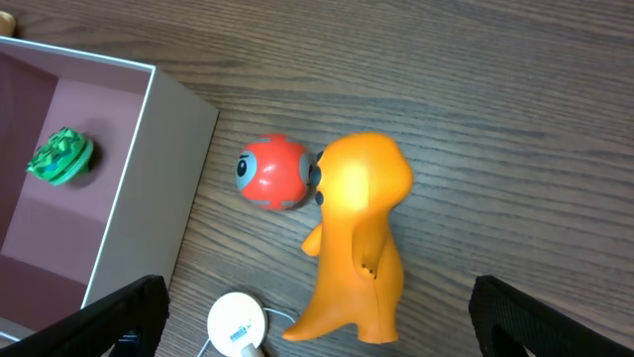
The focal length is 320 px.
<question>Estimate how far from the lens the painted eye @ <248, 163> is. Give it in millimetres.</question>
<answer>From the viewpoint of this photo, the painted eye @ <248, 163> is 228mm away.</answer>
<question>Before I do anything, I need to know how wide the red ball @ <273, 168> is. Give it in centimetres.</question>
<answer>To fit around the red ball @ <273, 168>, the fingers should spread 5.3cm.</answer>
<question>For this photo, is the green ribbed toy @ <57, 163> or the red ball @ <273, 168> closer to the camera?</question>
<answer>Comparing the green ribbed toy @ <57, 163> with the red ball @ <273, 168>, the nearer to the camera is the red ball.</answer>
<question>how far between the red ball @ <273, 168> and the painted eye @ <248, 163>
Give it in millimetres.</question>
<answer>The 3D distance between the red ball @ <273, 168> and the painted eye @ <248, 163> comes to 19mm.</answer>
